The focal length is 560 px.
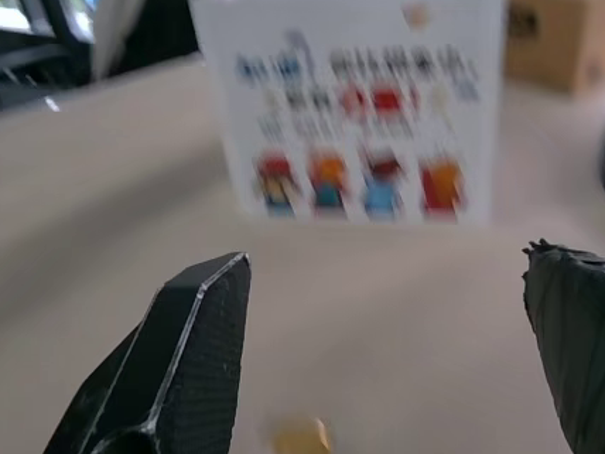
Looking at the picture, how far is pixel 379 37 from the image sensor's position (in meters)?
0.28

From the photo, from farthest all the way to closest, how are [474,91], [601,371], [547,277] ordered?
[474,91] → [547,277] → [601,371]

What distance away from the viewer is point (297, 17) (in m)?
0.29

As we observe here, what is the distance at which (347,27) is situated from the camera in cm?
28.5

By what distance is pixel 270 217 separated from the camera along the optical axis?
0.36m

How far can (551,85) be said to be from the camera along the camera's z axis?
46.3cm

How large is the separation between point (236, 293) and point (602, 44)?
0.45 m

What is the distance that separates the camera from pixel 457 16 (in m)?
0.27

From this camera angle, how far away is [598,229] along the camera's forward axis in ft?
1.08

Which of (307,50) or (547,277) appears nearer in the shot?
(547,277)

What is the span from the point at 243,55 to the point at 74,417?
26.5 centimetres

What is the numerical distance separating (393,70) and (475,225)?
0.355ft

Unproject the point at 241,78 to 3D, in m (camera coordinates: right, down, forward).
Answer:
(-0.034, -0.082, 0.310)

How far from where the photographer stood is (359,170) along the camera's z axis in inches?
12.86

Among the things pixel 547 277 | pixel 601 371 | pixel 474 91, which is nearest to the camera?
pixel 601 371

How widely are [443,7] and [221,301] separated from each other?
23.3 centimetres

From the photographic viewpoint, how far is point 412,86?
0.29m

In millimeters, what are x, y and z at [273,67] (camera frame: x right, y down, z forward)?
(-15, -86, 303)

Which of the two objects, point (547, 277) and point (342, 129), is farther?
point (342, 129)

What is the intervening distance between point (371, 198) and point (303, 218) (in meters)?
0.05

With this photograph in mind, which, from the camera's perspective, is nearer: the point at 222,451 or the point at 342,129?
the point at 222,451

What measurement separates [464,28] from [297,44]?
86mm

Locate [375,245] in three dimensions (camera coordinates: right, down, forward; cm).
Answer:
(4.5, 1.1, 34.1)
